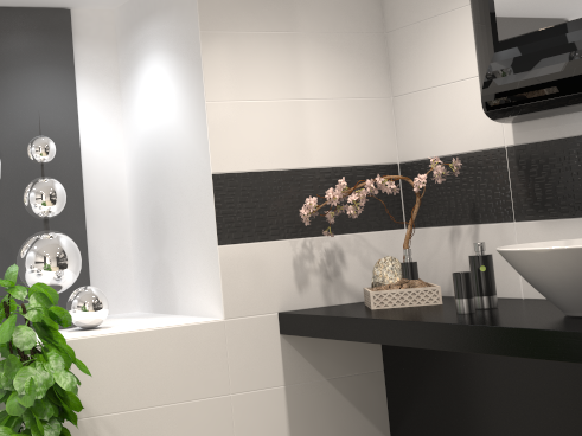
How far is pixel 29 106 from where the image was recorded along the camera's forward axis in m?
4.52

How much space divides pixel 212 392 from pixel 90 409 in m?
0.49

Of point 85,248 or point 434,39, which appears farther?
point 85,248

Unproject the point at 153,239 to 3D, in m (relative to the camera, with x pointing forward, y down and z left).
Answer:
(4.56, 0.10, 0.60)

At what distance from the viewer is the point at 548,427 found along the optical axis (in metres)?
3.67

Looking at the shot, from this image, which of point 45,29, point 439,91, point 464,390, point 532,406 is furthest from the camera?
point 45,29

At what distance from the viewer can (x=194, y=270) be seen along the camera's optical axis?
13.9 ft

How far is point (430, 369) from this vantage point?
4162 millimetres

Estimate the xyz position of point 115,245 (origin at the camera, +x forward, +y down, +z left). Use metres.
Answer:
(4.73, 0.13, 0.79)

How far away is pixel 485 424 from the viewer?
155 inches

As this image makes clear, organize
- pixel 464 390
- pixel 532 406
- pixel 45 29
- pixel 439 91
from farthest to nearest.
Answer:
pixel 45 29 > pixel 439 91 > pixel 464 390 > pixel 532 406

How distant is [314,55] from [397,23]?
40 cm

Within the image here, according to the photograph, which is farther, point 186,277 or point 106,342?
point 186,277

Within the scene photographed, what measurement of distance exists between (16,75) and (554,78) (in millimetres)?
2301

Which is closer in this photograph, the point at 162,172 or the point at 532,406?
the point at 532,406

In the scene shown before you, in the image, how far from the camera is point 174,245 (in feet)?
14.4

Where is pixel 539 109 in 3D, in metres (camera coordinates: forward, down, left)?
(3.65, -0.37, -0.84)

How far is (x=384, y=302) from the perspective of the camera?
3996 millimetres

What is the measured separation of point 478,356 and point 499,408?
0.63 feet

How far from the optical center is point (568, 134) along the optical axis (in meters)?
3.72

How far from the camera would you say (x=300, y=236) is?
425 centimetres

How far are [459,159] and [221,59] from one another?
1012 millimetres

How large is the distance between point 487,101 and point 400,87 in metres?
0.78
